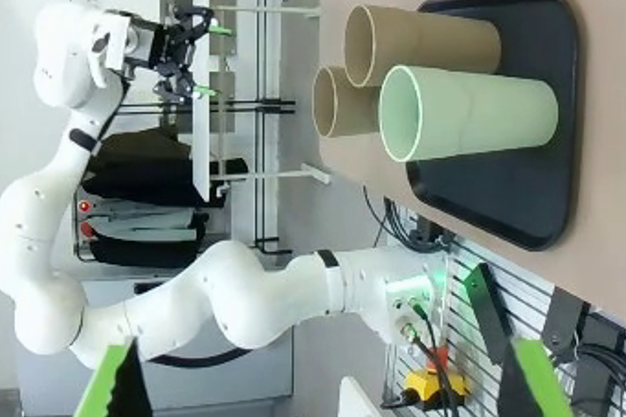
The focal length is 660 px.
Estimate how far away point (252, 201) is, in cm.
443.8
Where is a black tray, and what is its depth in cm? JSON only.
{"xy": [516, 193], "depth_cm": 67.2}
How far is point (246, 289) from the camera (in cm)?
104.8
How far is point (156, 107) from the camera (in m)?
4.281
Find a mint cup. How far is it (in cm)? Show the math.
Pixel: (439, 112)
Opposite edges: (468, 74), (468, 153)
Span in the image = 153 − 74 = 79 px
True span ≈ 7.2 cm
Distance = focal length × true span ÷ span in the image = 660 × 7.2 ÷ 79 = 60.2 cm
